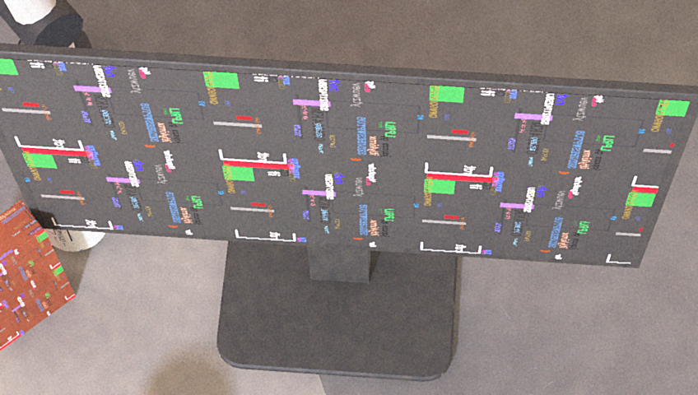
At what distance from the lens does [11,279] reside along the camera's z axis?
1.486m

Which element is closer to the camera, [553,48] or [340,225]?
[340,225]

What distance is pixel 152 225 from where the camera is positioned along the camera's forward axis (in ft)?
4.852

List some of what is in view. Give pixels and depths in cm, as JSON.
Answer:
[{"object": "monitor", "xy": [341, 184], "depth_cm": 136.8}]

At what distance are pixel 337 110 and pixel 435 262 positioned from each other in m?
0.389

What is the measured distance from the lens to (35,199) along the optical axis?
1.447m

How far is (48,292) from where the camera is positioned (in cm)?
155.9

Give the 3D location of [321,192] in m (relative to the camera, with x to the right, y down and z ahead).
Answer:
(-0.023, -0.004, 1.387)

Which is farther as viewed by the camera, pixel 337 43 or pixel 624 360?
pixel 337 43

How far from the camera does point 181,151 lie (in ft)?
4.373

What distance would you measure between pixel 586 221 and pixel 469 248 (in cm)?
12.0

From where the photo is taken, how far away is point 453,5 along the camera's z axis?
1.728 metres

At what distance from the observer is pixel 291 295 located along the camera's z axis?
1.592m

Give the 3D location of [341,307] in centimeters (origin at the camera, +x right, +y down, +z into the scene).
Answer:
(-0.7, 10.3, 158.7)

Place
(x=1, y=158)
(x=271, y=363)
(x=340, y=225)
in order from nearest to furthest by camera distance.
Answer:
1. (x=340, y=225)
2. (x=271, y=363)
3. (x=1, y=158)

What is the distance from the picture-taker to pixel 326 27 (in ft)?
5.644

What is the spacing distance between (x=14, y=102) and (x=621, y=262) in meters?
0.545

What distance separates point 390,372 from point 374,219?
0.195m
